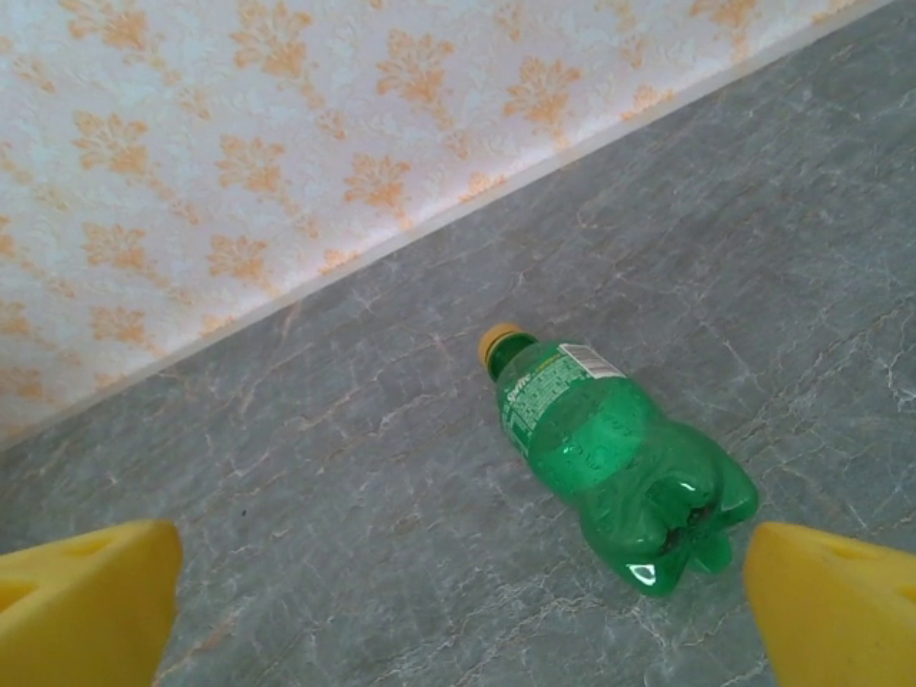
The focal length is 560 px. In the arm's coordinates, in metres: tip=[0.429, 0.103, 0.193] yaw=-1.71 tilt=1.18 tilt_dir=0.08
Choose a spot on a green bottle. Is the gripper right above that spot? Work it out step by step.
Green bottle: at (616, 458)
Where the gripper would land: (676, 676)
Gap right in the picture ~ 0.005 m (measured parallel to the ground, though from here the point appears left of the landing spot)
Gap up in the picture ~ 0.062 m
Picture right, in the arm's axes = (cos(yaw), sin(yaw)) = (cos(-1.71), sin(-1.71)) = (-0.139, -0.990)
Picture up, in the arm's axes = (-sin(yaw), cos(yaw)) = (0.990, -0.139)
Move = gap right * picture right + gap up * picture up = 0.005 * (-0.139, -0.990) + 0.062 * (0.990, -0.139) = (0.061, -0.014) m
Target = tip + move = (0.429, 0.103) + (0.061, -0.014) = (0.490, 0.089) m
Distance to move = sqrt(0.061**2 + (-0.014)**2) = 0.063 m
Lined up (within 0.02 m)? 0.063 >= 0.02, so no
